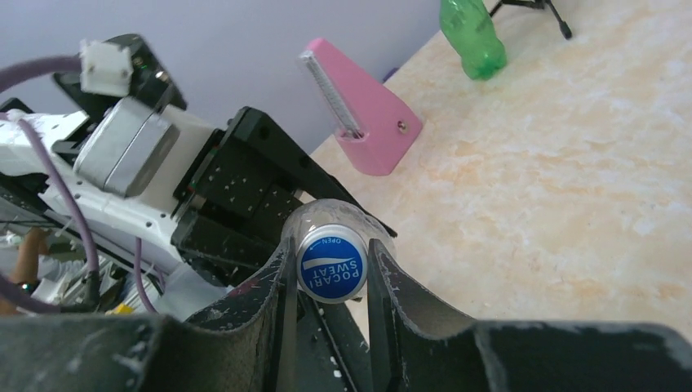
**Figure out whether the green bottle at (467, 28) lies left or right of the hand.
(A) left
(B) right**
(B)

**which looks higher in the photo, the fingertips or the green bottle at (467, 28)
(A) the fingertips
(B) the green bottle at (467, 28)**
(B)

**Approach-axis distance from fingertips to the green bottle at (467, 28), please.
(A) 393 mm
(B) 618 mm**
(A)

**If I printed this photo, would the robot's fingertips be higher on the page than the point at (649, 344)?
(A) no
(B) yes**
(B)

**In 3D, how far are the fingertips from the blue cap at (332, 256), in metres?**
0.014 m

